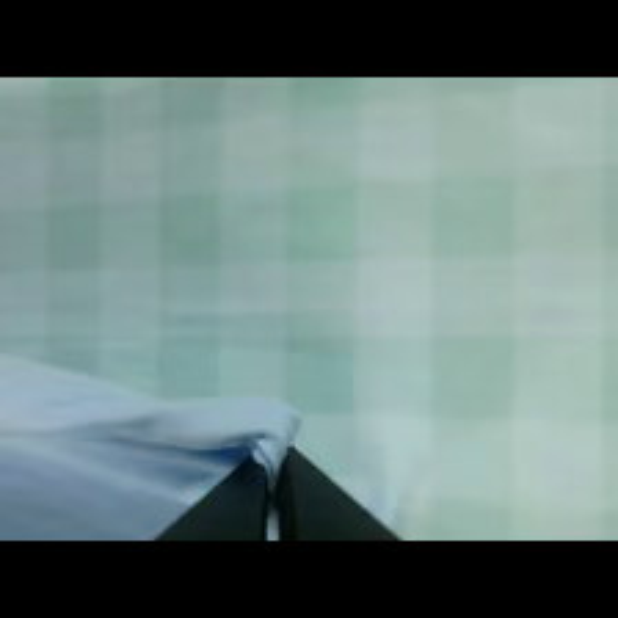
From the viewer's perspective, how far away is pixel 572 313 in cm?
31.8

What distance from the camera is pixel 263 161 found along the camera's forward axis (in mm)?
367

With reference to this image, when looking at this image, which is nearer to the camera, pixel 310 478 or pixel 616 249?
pixel 310 478

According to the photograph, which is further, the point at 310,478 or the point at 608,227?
the point at 608,227

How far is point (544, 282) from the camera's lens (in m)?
0.322

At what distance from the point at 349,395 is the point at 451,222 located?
0.356 ft

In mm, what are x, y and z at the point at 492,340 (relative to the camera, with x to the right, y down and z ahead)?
(117, -1, 329)

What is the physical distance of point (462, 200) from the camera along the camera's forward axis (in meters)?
0.335

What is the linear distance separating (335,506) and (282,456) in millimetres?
42

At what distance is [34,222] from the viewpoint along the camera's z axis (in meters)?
0.411

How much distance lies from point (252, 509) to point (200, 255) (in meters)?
0.251

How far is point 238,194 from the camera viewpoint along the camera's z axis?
1.218 feet

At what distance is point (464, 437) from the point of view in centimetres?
33.3

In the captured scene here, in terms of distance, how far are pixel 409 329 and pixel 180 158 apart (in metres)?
0.171

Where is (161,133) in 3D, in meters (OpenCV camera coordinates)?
(-0.065, -0.128, 0.386)

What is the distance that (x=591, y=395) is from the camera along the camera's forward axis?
1.028ft

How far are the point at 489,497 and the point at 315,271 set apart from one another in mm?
152

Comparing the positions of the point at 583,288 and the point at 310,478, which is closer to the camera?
the point at 310,478

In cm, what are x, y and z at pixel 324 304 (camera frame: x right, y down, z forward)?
(3.1, -2.2, 35.6)

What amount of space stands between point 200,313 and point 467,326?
0.153m

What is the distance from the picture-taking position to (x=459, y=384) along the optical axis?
33.4cm
